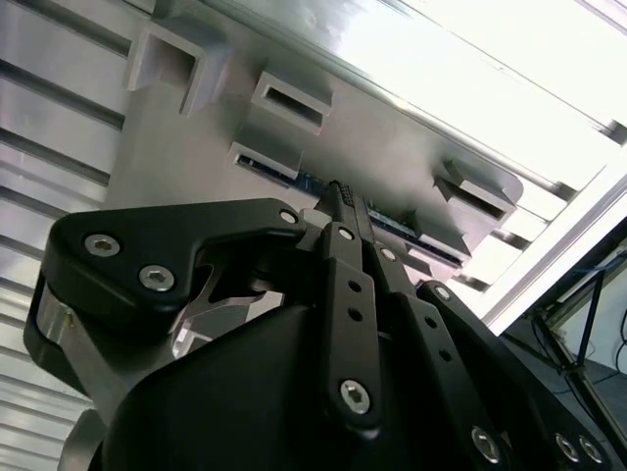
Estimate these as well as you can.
Which is further into the scene, the spot at pixel (148, 108) or the spot at pixel (421, 320)?
the spot at pixel (148, 108)
quick q: the spot at pixel (442, 97) under 16 centimetres from the cam?
no
The spot at pixel (353, 83) is how far from the camera? No need to be exact. Write numbers in words.
twenty centimetres
the spot at pixel (520, 297) vs the spot at pixel (374, 224), which is further away
the spot at pixel (520, 297)
What's the 3D distance the spot at pixel (148, 108) to the spot at pixel (520, 297)? No need to be exact. Write numbers in words.
twenty-seven centimetres
Between the spot at pixel (353, 83) and the spot at pixel (333, 26), how far is it? No need to be exact. Write numbers in words.
three centimetres
